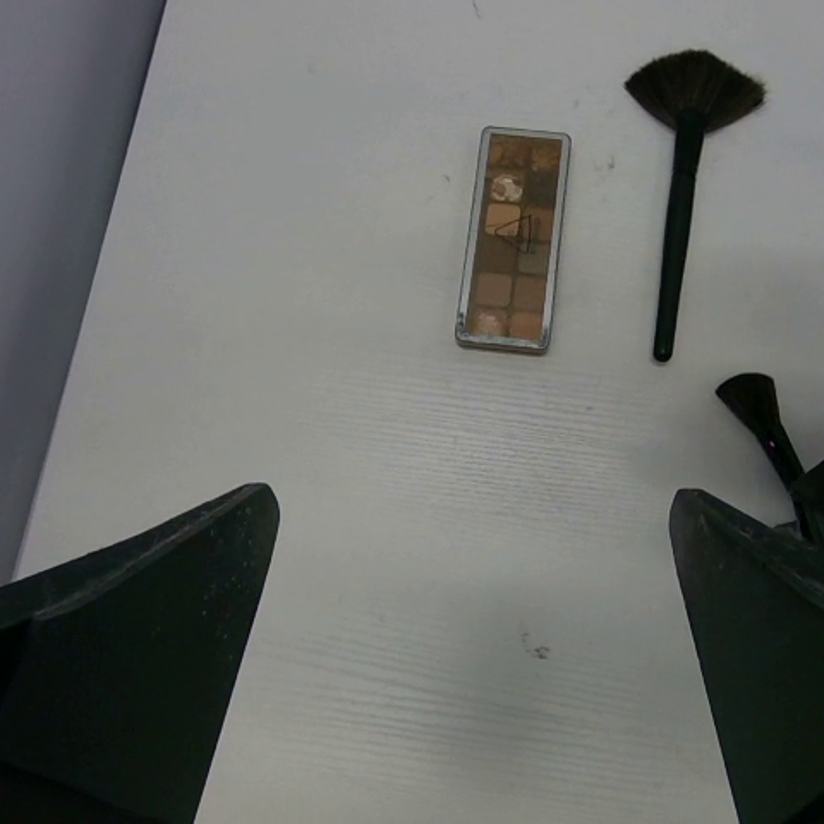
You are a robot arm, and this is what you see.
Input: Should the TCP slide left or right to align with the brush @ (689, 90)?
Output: Right.
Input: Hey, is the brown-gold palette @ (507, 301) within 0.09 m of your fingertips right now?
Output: No.
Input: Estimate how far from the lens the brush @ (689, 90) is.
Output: 0.386 m.
